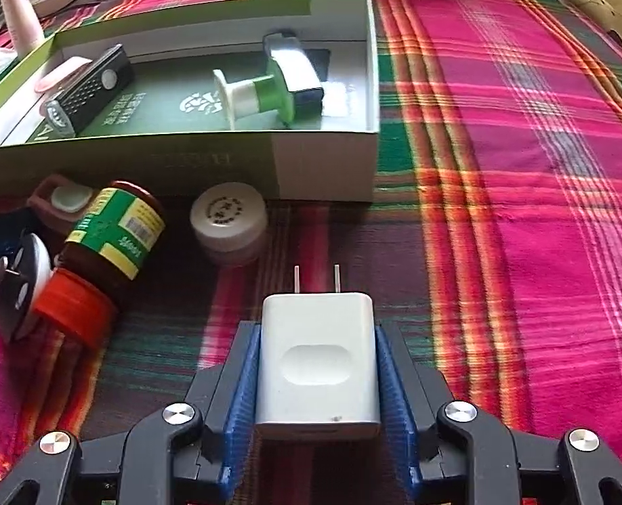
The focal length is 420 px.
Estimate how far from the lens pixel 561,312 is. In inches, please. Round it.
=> I'd say 5 inches.
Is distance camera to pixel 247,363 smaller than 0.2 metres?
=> yep
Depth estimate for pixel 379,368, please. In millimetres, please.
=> 109 millimetres, roughly.
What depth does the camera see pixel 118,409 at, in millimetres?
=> I'd estimate 121 millimetres.
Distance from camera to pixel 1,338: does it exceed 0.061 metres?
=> yep
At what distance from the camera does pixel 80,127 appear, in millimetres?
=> Roughly 209 millimetres.
